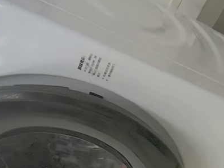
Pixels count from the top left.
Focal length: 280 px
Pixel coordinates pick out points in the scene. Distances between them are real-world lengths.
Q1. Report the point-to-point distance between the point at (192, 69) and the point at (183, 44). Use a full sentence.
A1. Measured in 3D, the distance from the point at (192, 69) to the point at (183, 44) is 0.098 meters.

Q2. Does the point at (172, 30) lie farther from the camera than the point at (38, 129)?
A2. yes

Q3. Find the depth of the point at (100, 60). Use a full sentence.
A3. The range from the camera to the point at (100, 60) is 0.400 meters.

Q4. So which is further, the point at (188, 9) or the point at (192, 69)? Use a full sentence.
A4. In this photo, of the point at (188, 9) and the point at (192, 69), the more distant one is the point at (188, 9).

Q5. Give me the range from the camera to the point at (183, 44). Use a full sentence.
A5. The distance from the camera to the point at (183, 44) is 0.528 meters.

